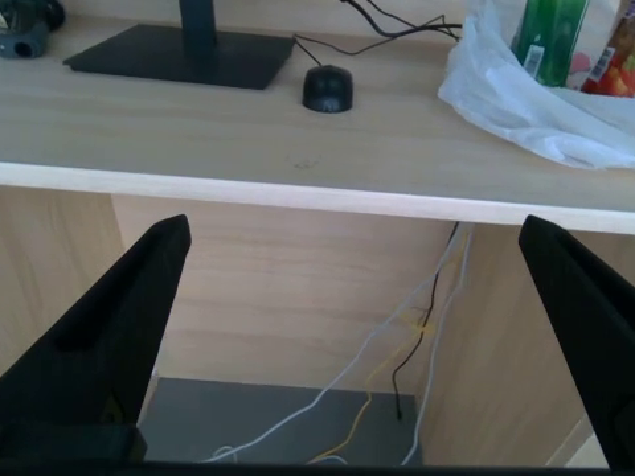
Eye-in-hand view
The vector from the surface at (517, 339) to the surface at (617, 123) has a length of 40.6 centimetres.
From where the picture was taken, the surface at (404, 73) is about 51.7 centimetres away.
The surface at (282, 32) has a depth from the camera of 65.4 centimetres.
